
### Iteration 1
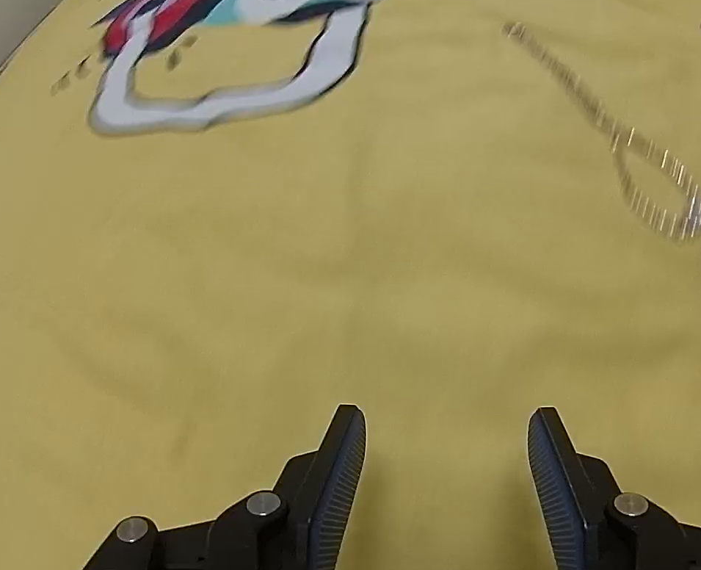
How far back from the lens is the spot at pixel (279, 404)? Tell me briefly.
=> I'd estimate 18 cm.

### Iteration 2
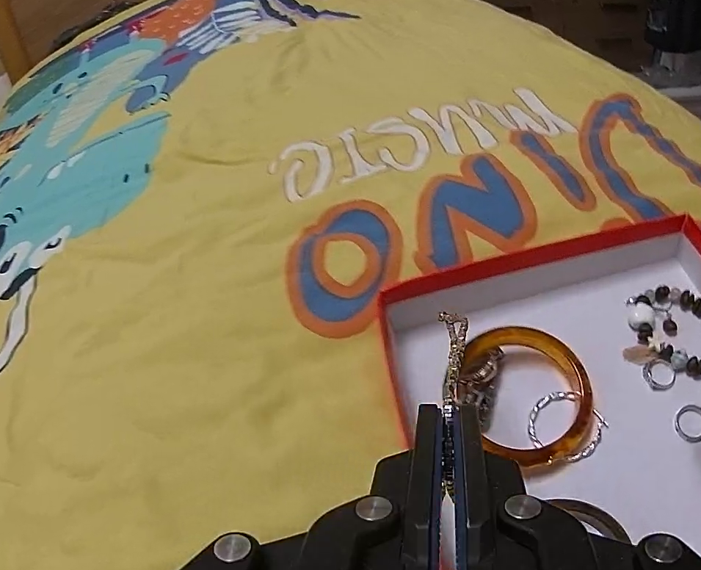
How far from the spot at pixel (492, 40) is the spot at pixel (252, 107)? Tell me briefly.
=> Approximately 35 cm.
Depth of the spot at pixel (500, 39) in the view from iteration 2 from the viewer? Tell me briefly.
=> It's roughly 57 cm from the lens.
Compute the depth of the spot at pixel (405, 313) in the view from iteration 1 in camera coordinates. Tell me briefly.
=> About 18 cm from the camera.
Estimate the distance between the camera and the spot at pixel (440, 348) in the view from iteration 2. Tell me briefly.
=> Close to 25 cm.
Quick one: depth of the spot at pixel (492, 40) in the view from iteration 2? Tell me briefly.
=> 56 cm or so.
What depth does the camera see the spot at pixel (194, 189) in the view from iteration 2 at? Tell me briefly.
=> About 43 cm from the camera.
